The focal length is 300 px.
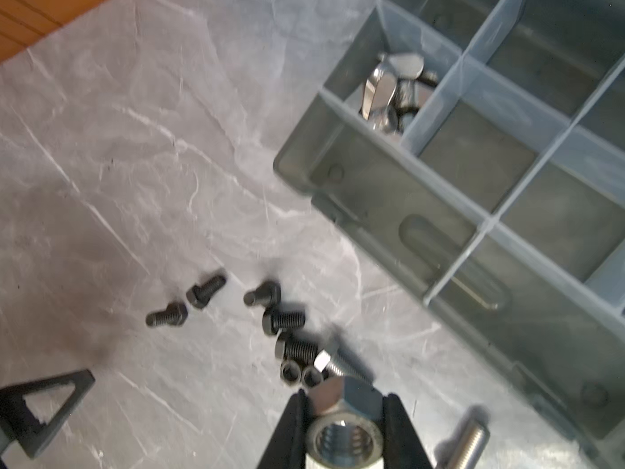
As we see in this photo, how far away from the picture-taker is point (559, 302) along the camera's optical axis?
190 millimetres

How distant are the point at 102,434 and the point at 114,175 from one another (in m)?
0.28

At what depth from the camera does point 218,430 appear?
0.999ft

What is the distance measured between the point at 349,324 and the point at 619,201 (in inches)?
8.15

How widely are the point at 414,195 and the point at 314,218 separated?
0.09 meters

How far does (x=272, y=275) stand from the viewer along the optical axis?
0.29 meters

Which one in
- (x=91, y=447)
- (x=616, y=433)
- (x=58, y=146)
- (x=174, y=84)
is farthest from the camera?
(x=58, y=146)

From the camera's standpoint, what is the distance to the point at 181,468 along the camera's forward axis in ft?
1.05

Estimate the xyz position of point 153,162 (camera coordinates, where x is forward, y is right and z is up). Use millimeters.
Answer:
(358, -174, 74)

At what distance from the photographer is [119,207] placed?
37.7 centimetres

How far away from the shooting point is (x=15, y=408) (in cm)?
29.6

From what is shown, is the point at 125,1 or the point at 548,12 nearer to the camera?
the point at 548,12

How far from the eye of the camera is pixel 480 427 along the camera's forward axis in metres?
0.20

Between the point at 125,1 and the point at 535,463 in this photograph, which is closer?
the point at 535,463

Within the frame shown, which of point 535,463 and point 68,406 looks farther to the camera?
point 68,406

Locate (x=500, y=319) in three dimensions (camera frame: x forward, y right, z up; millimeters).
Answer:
(204, 137, -58)

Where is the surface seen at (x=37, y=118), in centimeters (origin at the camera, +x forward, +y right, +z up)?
(45.1, -36.6, 14.6)

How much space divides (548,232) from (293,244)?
20.2cm

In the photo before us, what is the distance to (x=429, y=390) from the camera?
0.22 metres

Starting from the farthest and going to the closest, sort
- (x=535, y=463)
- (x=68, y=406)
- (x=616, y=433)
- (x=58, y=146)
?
(x=58, y=146), (x=68, y=406), (x=535, y=463), (x=616, y=433)

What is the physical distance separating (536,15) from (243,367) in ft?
1.18

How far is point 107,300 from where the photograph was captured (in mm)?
377

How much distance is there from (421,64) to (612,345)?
222 mm
